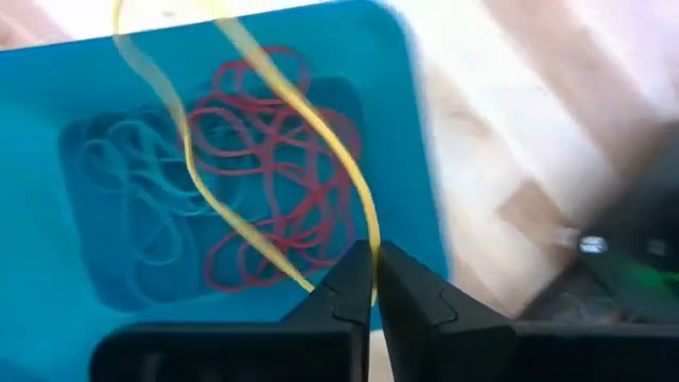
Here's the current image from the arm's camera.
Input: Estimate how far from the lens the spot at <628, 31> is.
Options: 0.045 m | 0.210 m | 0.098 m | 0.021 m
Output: 0.210 m
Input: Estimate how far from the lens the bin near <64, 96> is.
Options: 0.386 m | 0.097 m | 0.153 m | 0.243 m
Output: 0.153 m
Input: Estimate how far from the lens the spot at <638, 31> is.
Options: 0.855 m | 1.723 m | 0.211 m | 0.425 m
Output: 0.211 m
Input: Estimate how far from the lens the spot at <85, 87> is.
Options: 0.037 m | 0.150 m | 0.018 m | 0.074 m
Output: 0.150 m
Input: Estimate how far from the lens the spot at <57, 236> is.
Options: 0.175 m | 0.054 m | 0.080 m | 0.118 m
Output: 0.175 m
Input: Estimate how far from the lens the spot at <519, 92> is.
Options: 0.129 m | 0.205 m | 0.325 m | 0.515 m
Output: 0.205 m
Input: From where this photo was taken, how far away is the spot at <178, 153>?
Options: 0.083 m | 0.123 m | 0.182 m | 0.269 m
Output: 0.182 m
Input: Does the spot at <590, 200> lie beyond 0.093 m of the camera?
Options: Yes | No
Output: Yes
